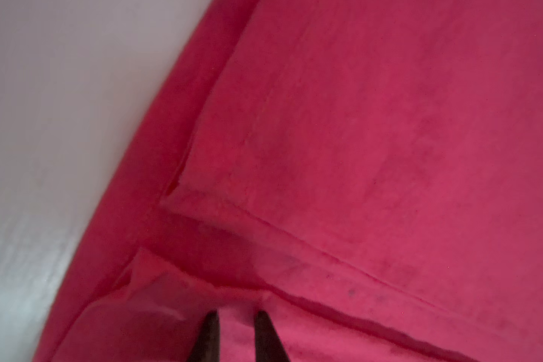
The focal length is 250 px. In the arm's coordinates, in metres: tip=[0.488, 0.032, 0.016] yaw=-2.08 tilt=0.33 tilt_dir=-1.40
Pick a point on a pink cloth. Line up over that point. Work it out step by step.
Pink cloth: pixel (382, 118)
Spot straight below the gripper: (233, 330)
Gap right in the picture ~ 0.054 m
Gap up in the picture ~ 0.071 m
Picture right, in the arm's axes = (cos(yaw), sin(yaw)) = (cos(-2.08), sin(-2.08)) = (-0.487, -0.873)
Picture up, in the arm's axes = (-sin(yaw), cos(yaw)) = (0.873, -0.487)
Move = gap right * picture right + gap up * picture up = 0.054 * (-0.487, -0.873) + 0.071 * (0.873, -0.487) = (0.036, -0.082) m
Target = tip + move = (0.488, 0.032) + (0.036, -0.082) = (0.524, -0.050) m
Length of the move = sqrt(0.036**2 + (-0.082)**2) = 0.090 m
Lined up before the move (within 0.02 m)? 0.090 >= 0.02, so no
